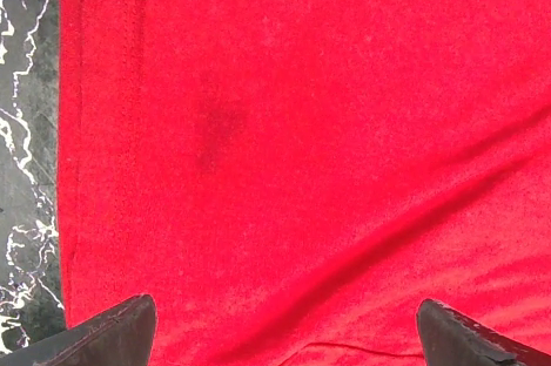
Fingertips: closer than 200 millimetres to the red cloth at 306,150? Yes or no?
yes

